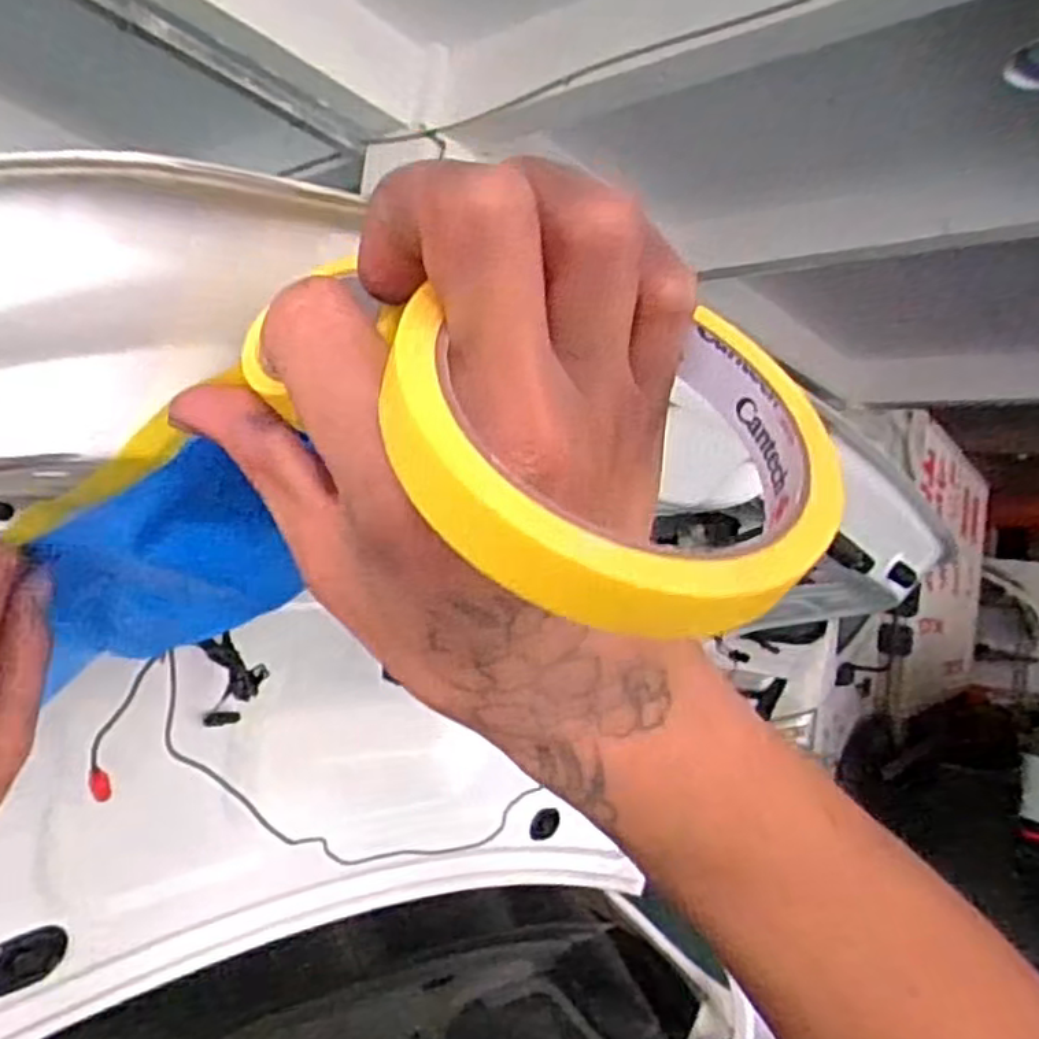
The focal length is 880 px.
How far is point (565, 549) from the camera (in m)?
0.165
